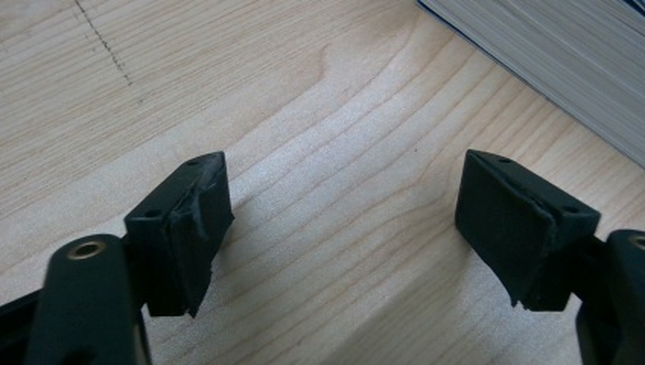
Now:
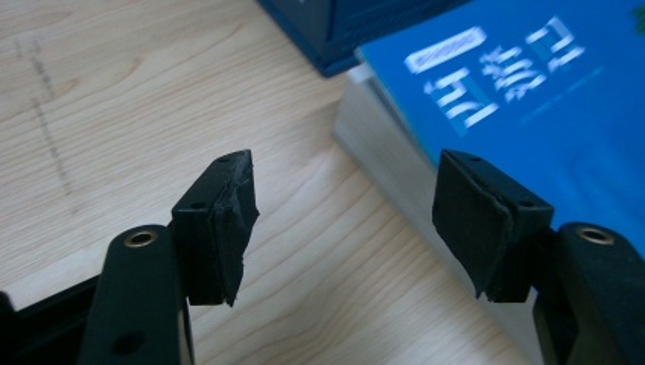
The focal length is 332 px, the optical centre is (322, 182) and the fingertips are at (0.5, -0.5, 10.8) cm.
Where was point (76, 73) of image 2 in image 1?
out of view
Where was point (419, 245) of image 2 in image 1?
[547, 104]
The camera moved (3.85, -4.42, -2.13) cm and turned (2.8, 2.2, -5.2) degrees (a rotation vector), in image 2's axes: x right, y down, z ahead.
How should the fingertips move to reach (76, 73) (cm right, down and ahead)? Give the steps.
In image 1: out of view, so can't triangulate
Estimated depth ≈ 18.1 cm
Right of the camera ≈ -13.6 cm
Down from the camera ≈ -6.0 cm
From the fingertips = (right, down, depth) − fingertips = (-13.6, -6.0, 18.1) − (0.5, -0.5, 10.8) = (-14.1, -5.5, 7.3) cm
If I closed now, would that point be between the fingertips? no
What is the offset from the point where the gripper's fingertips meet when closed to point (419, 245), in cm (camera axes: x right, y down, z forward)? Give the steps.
In image 1: (547, 104)
Lens distortion: small
Corrected for the turn = (547, 104) rotated by (-2.8, -2.2, 5.2) degrees = (532, 142)
Parallax in x = 532 − 419 = 113 px
Pixels from centre = 532 − 322 = 210 px
Depth = (focal length × move right − pixels from centre × move ahead) ÷ parallax = (332 × 3.85 − 210 × (-2.13)) ÷ 113 = (1278.2 − (-447.3)) ÷ 113 = 1725.5 ÷ 113 = 15.3 cm
Right of the camera = (x − centre x) × depth ÷ focal length = (419 − 322) × 15.3 ÷ 332 = 4.5 cm
Down from the camera = (y − centre y) × depth ÷ focal length = (245 − 182) × 15.3 ÷ 332 = 2.9 cm
From the fingertips = (right, down, depth) − fingertips = (4.5, 2.9, 15.3) − (0.5, -0.5, 10.8) = (4.0, 3.4, 4.5) cm
If I closed now, would that point be between the fingertips? no
